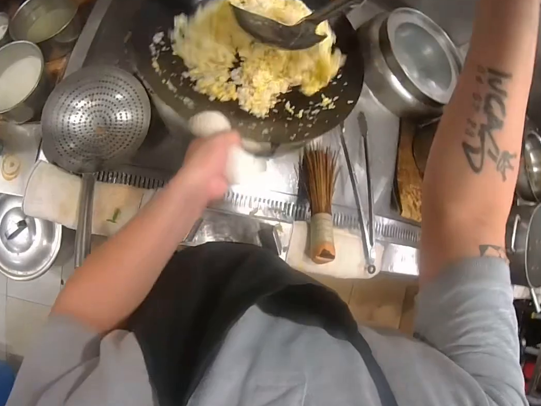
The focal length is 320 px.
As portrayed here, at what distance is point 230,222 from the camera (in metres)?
0.65

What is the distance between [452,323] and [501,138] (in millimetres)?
163

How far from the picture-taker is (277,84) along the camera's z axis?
0.62 m

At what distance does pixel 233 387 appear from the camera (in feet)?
0.61

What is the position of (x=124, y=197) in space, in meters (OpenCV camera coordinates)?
(-0.297, -0.017, 0.605)

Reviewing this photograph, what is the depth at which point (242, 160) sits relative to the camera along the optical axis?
43.9 centimetres

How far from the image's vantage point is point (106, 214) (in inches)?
22.34

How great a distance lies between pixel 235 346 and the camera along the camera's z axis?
0.746 feet

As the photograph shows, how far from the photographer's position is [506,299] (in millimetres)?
208

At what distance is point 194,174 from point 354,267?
1.620 feet

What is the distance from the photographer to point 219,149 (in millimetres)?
415

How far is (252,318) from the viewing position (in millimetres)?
273

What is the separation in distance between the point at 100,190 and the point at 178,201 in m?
0.31

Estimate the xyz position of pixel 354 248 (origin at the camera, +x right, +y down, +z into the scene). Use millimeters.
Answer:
(202, 106, 740)

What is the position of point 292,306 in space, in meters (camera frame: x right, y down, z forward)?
(0.023, 0.104, 0.313)
